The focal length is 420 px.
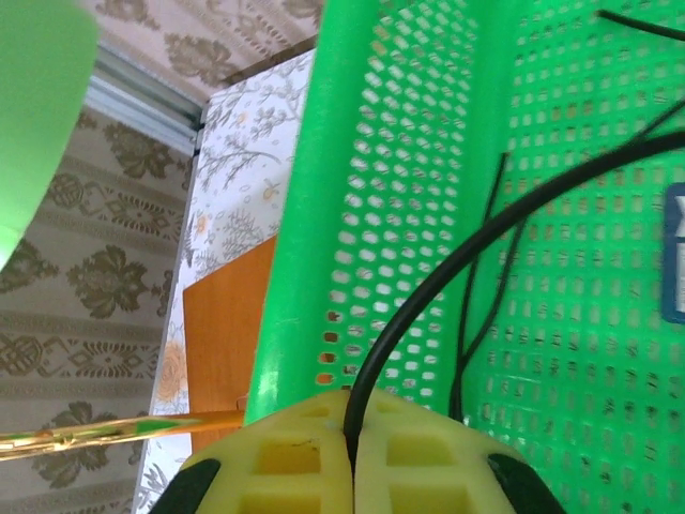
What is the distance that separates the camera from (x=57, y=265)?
354 millimetres

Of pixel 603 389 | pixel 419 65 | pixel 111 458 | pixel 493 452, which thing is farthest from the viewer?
pixel 111 458

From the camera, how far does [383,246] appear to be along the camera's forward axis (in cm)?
16.6

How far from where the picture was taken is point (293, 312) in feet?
0.46

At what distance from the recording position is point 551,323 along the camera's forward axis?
0.578ft

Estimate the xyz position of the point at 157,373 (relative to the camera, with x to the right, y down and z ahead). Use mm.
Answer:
(-159, 97, 350)

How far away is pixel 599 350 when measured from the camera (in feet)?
0.54

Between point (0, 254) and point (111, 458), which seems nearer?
point (0, 254)

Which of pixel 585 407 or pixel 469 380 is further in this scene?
pixel 469 380

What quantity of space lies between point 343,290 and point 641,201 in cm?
12.7

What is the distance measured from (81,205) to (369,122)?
0.32 metres

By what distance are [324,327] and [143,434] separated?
114 millimetres

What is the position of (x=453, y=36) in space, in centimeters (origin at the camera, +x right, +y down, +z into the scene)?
(5.3, -10.9, 20.4)

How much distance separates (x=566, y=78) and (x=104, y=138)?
387mm

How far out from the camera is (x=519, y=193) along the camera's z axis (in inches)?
7.72

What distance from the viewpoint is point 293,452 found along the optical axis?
7.3 cm

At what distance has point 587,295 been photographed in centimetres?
17.1
